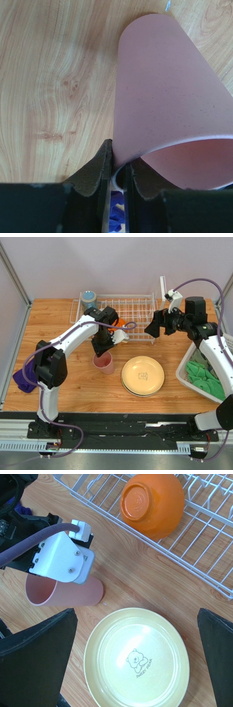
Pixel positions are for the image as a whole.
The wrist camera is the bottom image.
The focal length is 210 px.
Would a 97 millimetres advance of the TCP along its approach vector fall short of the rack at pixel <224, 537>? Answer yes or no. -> yes
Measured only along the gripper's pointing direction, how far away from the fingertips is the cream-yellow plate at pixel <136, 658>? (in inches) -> 2.6 inches from the fingertips.
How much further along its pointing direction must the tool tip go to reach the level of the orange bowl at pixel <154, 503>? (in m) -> Something like 0.217 metres.
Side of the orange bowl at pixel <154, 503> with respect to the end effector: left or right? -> I'm going with right.
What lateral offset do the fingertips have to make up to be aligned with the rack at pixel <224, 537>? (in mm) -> Roughly 162 millimetres right for the rack at pixel <224, 537>.
